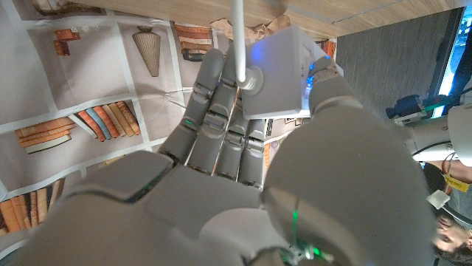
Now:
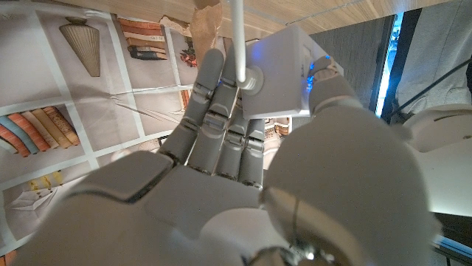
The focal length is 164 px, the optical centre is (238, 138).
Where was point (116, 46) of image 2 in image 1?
[173, 49]
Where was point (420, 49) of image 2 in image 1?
out of view
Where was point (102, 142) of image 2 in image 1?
[157, 133]
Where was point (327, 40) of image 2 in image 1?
[373, 37]
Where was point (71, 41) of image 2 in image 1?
[140, 46]
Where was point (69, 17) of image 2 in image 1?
[140, 26]
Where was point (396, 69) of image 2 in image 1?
[464, 66]
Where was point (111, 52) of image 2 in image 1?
[168, 55]
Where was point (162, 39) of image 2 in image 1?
[209, 42]
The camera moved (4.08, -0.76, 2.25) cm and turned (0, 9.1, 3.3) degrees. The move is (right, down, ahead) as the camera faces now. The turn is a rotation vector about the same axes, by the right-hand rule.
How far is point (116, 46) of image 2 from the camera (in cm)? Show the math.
In image 1: (173, 49)
Lens distortion: small, but non-square pixels can throw off triangulation
Estimated depth ≈ 48.9 cm
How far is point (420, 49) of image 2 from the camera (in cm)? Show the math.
In image 1: out of view, so can't triangulate
Estimated depth ≈ 105.7 cm
